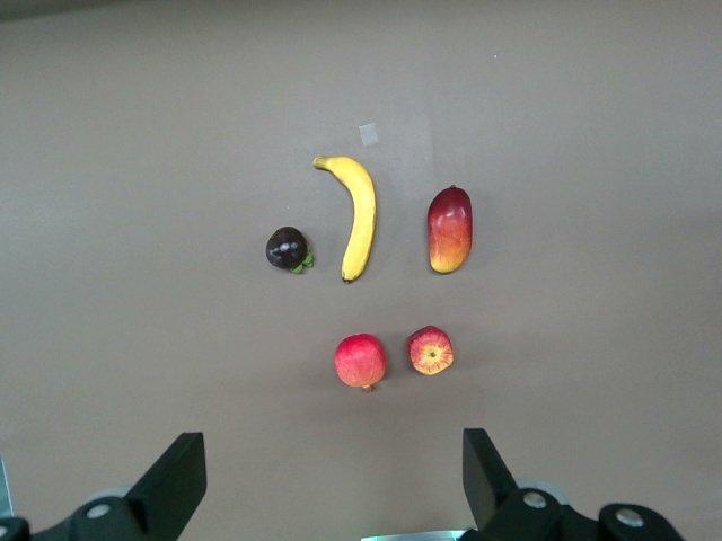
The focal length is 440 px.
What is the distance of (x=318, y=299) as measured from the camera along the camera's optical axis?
68.1 cm

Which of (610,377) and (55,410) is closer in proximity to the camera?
(610,377)

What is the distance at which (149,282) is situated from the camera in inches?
27.25

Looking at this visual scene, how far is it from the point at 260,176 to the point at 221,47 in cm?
19.8

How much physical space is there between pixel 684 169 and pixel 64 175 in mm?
939

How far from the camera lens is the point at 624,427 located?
67.3 cm

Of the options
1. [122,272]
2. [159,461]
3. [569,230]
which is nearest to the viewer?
[159,461]

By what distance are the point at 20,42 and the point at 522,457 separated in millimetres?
1008

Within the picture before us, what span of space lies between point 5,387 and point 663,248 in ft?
3.511

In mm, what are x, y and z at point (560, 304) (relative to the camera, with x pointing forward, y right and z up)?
(660, 296, -45)

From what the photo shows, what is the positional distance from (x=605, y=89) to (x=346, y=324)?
51.3 centimetres

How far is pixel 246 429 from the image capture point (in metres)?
0.708

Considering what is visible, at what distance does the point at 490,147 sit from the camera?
2.113ft

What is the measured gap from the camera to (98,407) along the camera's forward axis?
0.718m

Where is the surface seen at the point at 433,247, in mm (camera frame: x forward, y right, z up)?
(625, 99, 40)

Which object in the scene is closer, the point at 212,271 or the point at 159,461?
the point at 159,461

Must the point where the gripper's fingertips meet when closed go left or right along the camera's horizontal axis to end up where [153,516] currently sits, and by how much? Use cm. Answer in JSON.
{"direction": "left", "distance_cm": 4.5}

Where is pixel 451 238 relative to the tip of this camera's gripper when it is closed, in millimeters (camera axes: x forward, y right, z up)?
(443, 131, 114)

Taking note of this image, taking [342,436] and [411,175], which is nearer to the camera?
[411,175]

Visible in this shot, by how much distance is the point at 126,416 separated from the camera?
0.717 m

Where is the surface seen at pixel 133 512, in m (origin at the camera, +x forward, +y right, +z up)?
(0.109, -0.058, -0.059)

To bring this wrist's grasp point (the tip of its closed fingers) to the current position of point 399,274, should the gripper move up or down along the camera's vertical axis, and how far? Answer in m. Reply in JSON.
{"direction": "up", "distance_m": 0.064}

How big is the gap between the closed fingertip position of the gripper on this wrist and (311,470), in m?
0.606

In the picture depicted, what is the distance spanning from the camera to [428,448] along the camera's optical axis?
694mm

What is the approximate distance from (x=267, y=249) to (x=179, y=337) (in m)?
0.218

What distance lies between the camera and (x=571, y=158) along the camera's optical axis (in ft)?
2.097

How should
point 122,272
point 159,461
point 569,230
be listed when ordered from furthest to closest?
point 122,272 > point 569,230 > point 159,461
